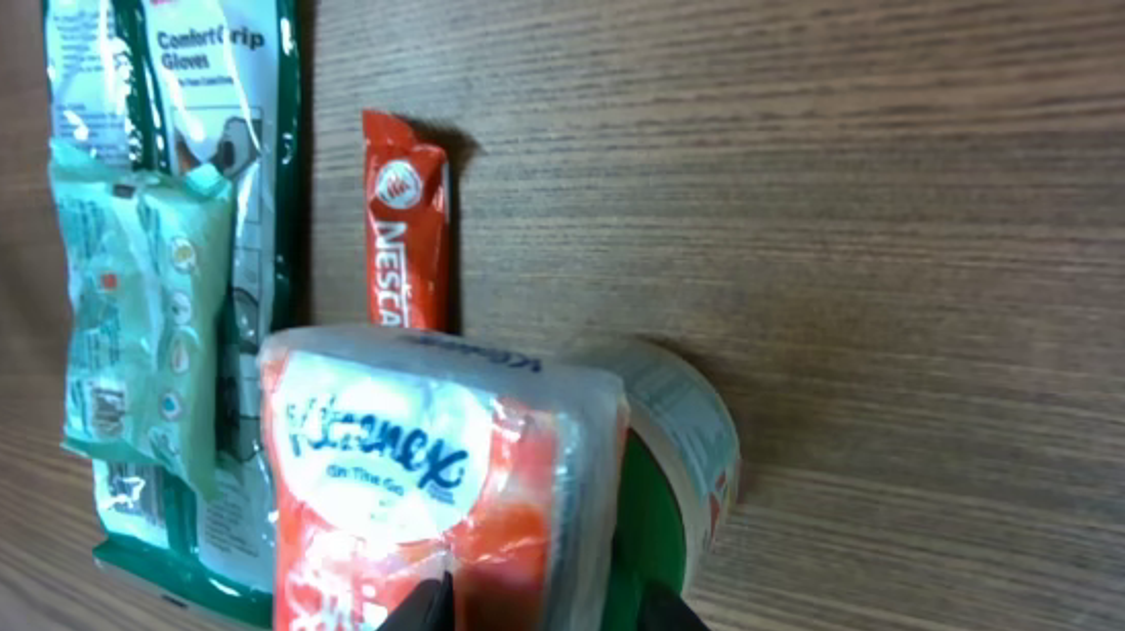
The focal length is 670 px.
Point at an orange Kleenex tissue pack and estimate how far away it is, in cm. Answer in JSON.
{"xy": [443, 441], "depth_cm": 9.0}
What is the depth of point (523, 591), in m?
0.091
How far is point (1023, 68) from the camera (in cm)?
13.8
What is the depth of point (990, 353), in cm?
15.1
